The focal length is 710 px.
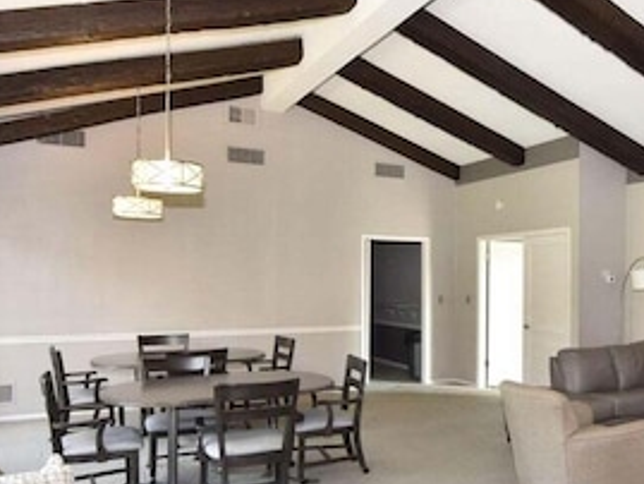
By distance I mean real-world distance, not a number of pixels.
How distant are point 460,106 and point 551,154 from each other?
119 centimetres

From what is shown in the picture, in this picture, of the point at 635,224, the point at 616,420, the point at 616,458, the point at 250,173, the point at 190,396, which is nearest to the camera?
the point at 616,458

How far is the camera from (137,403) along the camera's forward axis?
4633 mm

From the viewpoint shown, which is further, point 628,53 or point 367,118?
point 367,118

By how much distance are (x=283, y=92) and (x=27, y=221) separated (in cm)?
299

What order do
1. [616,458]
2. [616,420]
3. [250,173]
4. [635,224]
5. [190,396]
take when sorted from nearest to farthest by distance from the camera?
1. [616,458]
2. [190,396]
3. [616,420]
4. [635,224]
5. [250,173]

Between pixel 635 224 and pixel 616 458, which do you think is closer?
pixel 616 458

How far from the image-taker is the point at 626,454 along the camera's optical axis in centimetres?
389

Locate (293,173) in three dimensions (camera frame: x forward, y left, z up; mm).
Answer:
(9280, 283, 835)

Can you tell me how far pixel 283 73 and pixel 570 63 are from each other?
3.11 metres

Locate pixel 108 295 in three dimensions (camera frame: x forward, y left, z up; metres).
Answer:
(8.58, 2.25, -0.62)

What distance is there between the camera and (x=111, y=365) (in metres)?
6.50

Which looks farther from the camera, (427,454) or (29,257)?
(29,257)

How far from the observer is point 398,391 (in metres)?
9.08

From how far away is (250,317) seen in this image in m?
9.04

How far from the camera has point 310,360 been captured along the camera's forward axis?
9274mm

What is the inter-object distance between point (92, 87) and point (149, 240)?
7.74 feet

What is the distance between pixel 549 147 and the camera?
8.06m

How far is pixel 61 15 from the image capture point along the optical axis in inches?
202

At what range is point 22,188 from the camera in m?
8.37

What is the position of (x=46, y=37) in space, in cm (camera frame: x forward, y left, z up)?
(508, 165, 127)

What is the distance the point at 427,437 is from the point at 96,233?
435 centimetres

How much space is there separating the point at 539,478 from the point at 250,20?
148 inches
